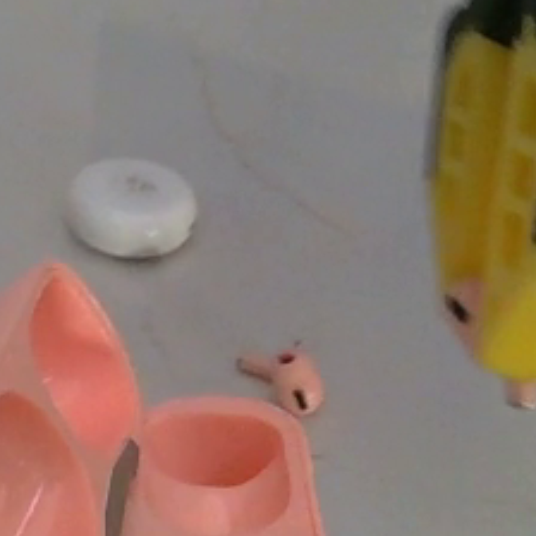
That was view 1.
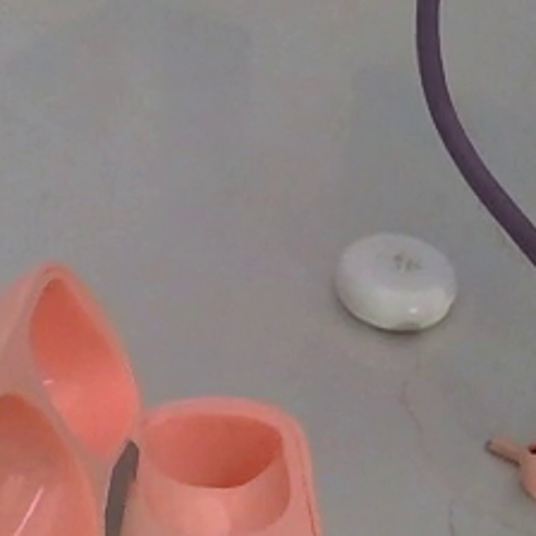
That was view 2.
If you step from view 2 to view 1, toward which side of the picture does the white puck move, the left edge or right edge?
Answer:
Left edge
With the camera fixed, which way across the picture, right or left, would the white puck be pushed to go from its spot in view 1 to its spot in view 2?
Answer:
Right
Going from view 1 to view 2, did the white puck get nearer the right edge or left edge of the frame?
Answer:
Right edge
